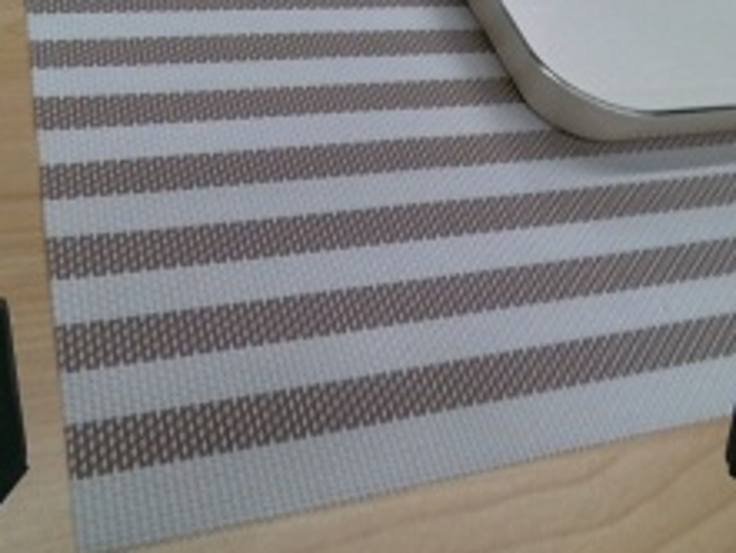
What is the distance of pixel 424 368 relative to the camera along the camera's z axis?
0.546 ft

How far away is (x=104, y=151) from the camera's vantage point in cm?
17.6

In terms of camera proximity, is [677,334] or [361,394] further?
[677,334]

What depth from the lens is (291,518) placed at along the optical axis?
0.462 ft

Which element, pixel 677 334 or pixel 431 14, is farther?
pixel 431 14

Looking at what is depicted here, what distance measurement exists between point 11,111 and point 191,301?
0.232 ft

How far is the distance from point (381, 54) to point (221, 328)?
0.351 ft

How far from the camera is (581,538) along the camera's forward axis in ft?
0.51

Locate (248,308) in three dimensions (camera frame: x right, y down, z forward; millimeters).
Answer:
(-27, 7, 163)

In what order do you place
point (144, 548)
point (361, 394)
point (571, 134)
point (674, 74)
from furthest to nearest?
point (674, 74) > point (571, 134) > point (361, 394) > point (144, 548)

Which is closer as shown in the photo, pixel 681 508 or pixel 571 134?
pixel 681 508

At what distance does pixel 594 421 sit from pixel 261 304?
0.266 feet

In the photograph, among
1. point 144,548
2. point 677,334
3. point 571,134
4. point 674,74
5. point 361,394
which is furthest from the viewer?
point 674,74

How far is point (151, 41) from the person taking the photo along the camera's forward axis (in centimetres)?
20.1

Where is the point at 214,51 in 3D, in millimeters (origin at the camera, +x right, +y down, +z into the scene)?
(-44, -64, 205)

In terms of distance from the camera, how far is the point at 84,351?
0.485 ft

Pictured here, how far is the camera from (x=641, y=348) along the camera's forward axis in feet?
0.61

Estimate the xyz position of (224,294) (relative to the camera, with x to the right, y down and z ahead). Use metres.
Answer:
(-0.033, 0.004, 0.163)

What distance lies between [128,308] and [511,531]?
0.309ft

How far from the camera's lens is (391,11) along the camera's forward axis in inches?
9.21

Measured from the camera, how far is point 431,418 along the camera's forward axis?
16.0 cm

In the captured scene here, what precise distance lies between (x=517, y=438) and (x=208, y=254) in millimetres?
82

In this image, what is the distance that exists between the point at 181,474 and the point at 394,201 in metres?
0.09
